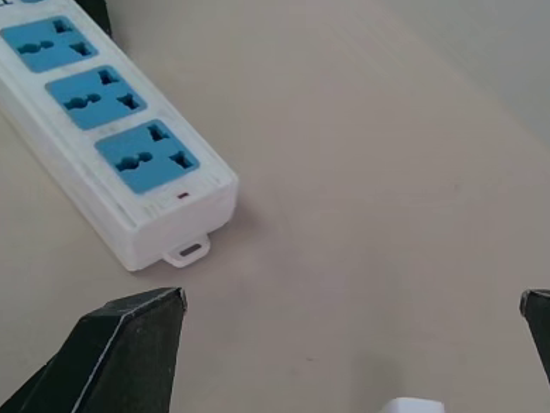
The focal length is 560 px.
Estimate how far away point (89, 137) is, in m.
0.227
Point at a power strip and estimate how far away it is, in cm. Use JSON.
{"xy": [117, 147], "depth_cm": 22.7}
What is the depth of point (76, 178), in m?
0.224
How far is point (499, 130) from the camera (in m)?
0.365
